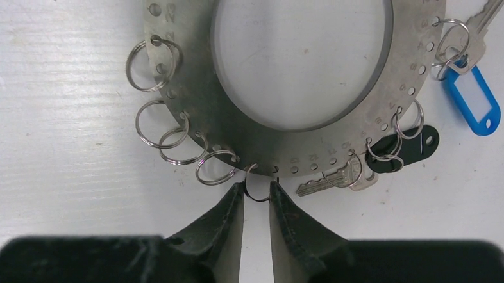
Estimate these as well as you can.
What's the fingertip-to-target distance if the target is the blue key? Reply in plain English.
Answer:
5.4 inches in a straight line.
